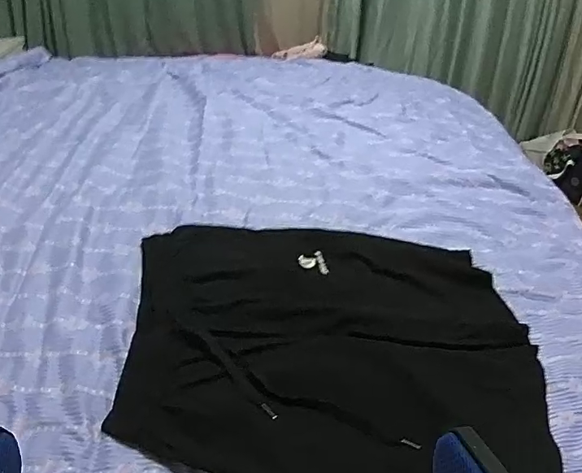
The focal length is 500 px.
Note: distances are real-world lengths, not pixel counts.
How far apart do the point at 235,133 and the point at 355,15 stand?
1.52m

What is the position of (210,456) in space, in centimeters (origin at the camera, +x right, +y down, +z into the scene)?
(-7.2, 20.6, 43.2)

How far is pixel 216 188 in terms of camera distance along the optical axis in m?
0.88

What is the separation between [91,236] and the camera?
2.374 ft

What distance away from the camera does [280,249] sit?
0.72 m

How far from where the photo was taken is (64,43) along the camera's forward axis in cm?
223.0

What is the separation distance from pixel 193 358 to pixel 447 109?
4.036ft

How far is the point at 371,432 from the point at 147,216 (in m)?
0.50

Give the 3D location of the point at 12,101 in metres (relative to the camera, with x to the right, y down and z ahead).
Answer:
(-0.745, -0.390, 1.180)

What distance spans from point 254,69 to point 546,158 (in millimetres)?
1752

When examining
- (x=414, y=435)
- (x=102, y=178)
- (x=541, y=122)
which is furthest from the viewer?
(x=541, y=122)

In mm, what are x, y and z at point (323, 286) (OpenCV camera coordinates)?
(43, 66, 662)

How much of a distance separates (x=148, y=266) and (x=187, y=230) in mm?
103

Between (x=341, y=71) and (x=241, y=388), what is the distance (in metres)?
1.34

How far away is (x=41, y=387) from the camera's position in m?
0.49

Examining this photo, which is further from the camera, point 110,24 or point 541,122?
point 541,122

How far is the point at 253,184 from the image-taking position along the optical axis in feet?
2.97

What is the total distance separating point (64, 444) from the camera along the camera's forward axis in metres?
0.44

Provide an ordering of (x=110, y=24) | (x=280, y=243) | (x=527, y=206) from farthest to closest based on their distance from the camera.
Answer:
(x=110, y=24), (x=527, y=206), (x=280, y=243)

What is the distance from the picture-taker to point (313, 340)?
22.52 inches

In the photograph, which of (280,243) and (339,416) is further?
(280,243)

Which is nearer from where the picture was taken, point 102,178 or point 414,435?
point 414,435

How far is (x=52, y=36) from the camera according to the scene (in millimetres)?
2195
